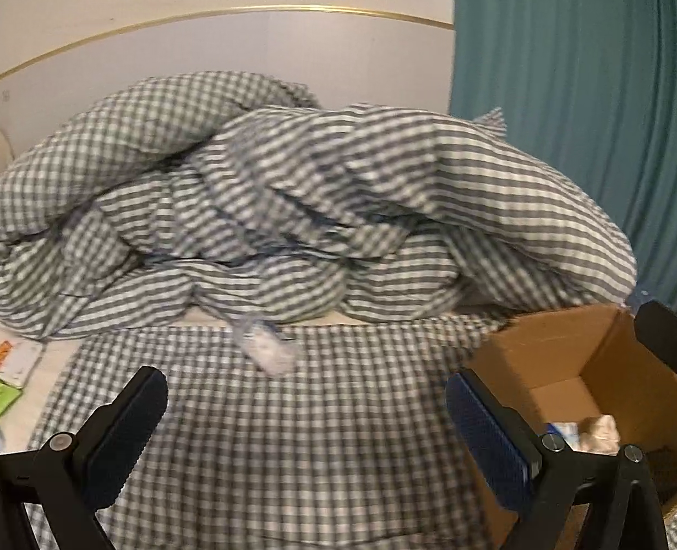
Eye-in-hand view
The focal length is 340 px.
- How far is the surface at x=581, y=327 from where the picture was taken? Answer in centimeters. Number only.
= 36.9
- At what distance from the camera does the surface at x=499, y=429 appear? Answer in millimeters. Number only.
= 79
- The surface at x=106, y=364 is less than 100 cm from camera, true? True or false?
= true
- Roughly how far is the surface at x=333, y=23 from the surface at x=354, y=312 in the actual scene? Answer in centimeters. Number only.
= 104.9
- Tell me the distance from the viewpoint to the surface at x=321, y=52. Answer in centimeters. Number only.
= 104.0
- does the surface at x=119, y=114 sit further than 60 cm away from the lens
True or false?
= false
